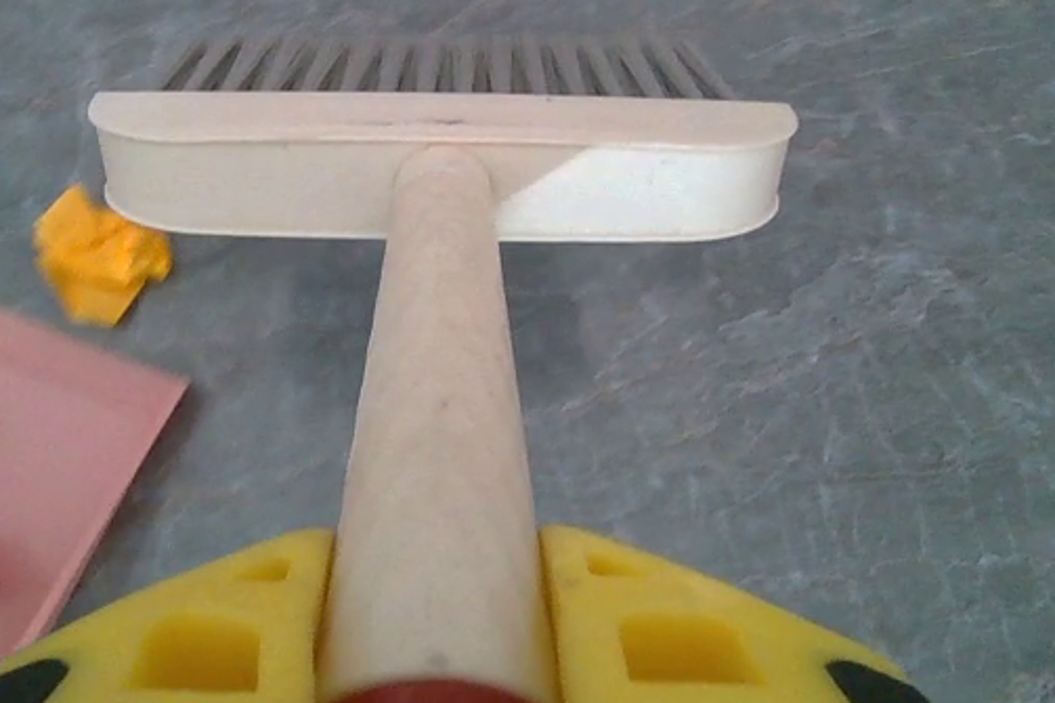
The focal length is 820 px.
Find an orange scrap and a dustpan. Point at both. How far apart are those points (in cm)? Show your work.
Orange scrap: pixel (101, 254), depth ≈ 29.8 cm
Dustpan: pixel (13, 416), depth ≈ 29.6 cm
Gap across the image ≈ 6.6 cm
Depth gap = 29.8 - 29.6 = 0.2 cm
Distance = sqrt(gap across the image^2 + depth gap^2) = sqrt(6.6^2 + 0.2^2) = 6.6 cm
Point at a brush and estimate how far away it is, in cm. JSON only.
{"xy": [439, 166], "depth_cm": 15.9}
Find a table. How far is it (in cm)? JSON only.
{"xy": [854, 395], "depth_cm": 30.3}
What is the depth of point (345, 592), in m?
0.079
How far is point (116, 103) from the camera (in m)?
0.178
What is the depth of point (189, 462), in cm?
29.2
